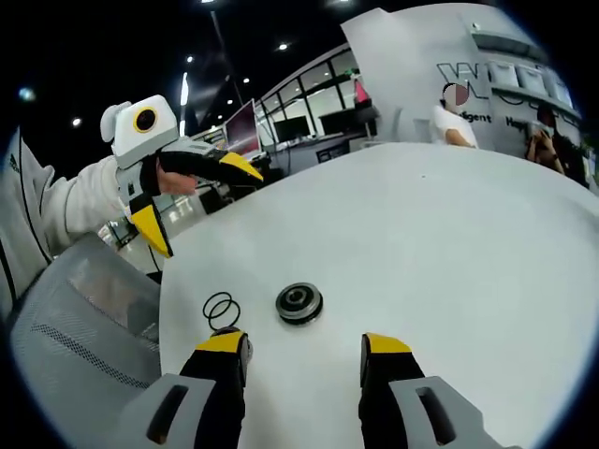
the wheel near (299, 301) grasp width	4 centimeters
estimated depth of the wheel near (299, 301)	17 centimeters
